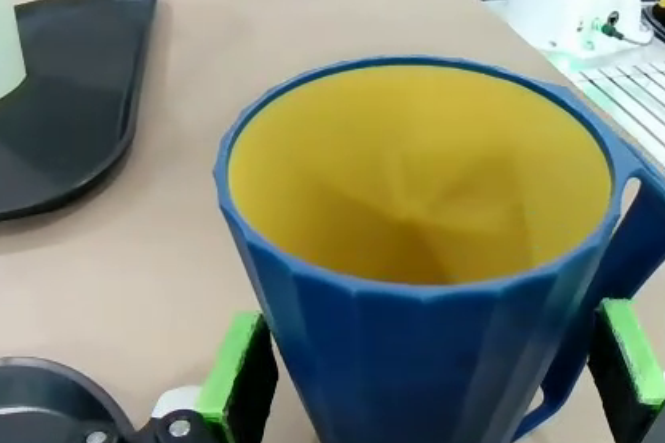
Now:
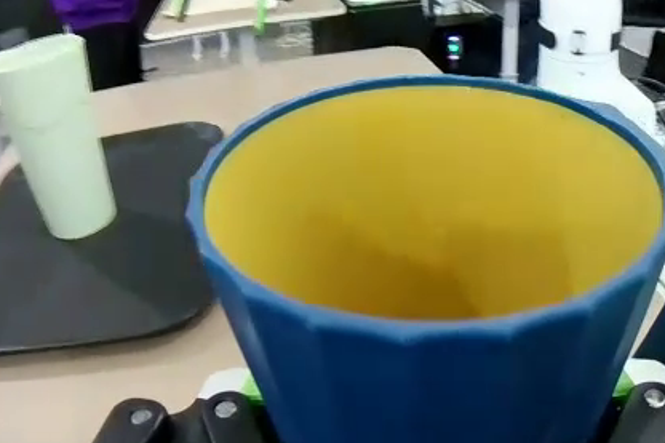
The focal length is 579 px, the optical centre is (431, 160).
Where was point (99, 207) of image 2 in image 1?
[8, 69]
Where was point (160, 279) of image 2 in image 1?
[63, 145]
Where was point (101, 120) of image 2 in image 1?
out of view
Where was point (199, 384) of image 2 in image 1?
[90, 271]
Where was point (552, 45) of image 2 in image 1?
out of view
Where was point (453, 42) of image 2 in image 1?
out of view
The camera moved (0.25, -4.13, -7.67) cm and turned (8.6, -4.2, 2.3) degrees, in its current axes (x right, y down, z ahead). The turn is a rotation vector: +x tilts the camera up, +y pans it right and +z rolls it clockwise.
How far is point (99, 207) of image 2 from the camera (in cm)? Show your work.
Match in image 1: (8, 69)
Lens distortion: too large to triangulate
Estimated depth ≈ 43.8 cm
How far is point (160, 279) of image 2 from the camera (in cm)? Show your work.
Match in image 1: (63, 145)
Lens distortion: too large to triangulate
Estimated depth ≈ 38.0 cm
